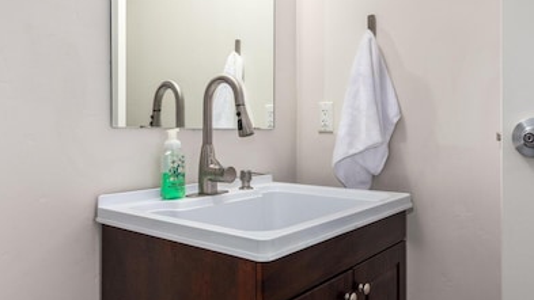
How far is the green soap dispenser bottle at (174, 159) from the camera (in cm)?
110.9
